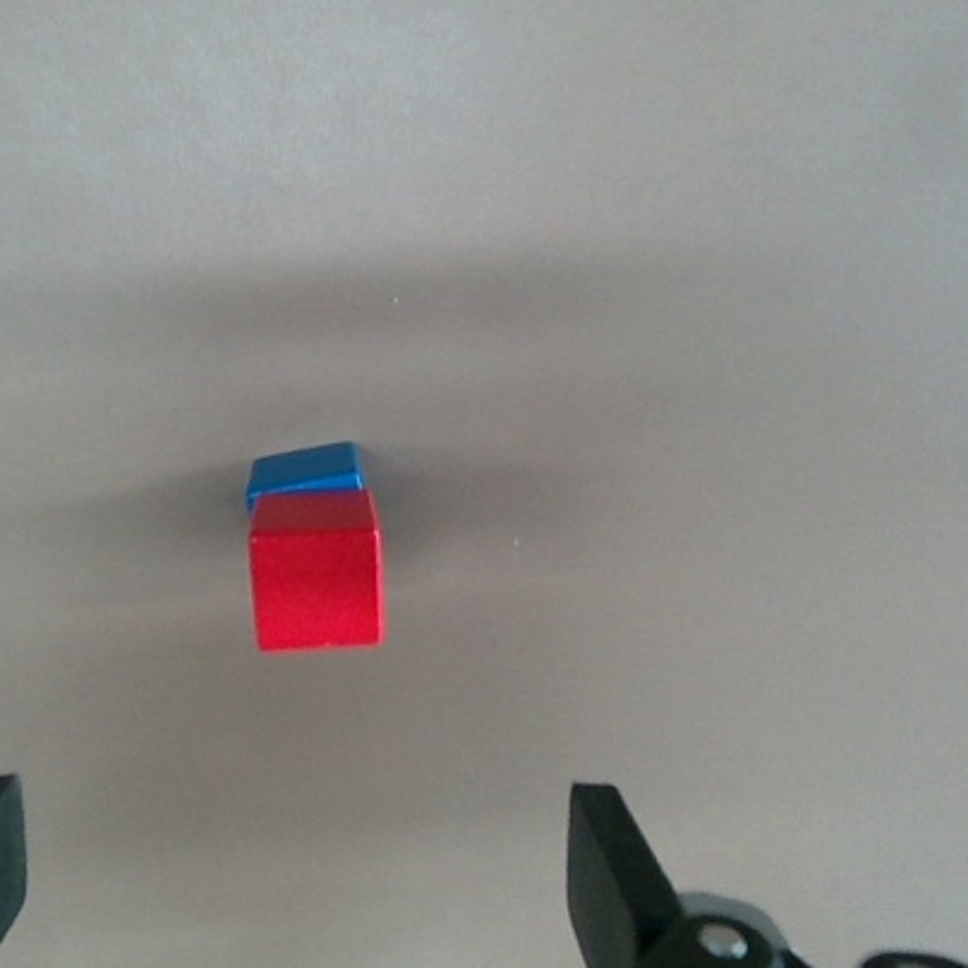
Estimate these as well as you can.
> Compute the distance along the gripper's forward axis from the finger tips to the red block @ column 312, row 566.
Looking down the gripper's axis, the fingertips are behind the red block @ column 312, row 566 by 188 millimeters.
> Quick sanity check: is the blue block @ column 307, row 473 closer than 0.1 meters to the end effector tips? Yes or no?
no
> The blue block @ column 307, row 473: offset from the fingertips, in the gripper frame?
Measured from the fingertips in the gripper frame, the blue block @ column 307, row 473 lies 12 millimeters left, 28 millimeters up and 246 millimeters forward.
